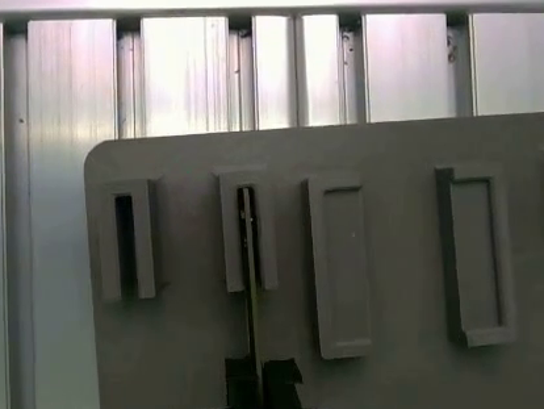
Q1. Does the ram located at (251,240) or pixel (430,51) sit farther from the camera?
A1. pixel (430,51)

